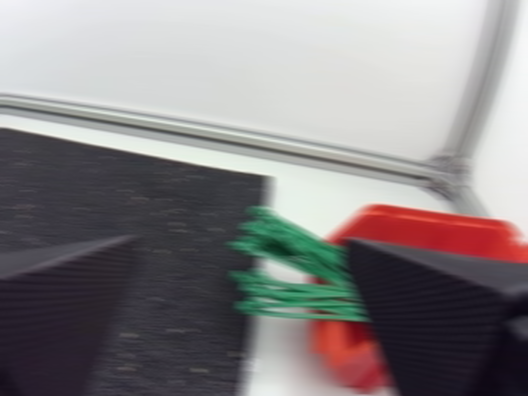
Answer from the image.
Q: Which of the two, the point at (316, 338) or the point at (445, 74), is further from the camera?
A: point at (445, 74)
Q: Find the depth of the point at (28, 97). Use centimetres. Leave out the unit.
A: 59.4
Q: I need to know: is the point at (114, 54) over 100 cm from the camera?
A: no
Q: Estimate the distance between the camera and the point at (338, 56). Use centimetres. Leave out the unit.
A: 53.5
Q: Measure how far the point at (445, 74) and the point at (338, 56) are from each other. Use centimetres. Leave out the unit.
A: 21.5
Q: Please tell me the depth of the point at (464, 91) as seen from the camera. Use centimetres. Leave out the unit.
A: 54.2
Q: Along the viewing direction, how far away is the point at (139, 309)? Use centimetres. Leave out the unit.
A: 29.9
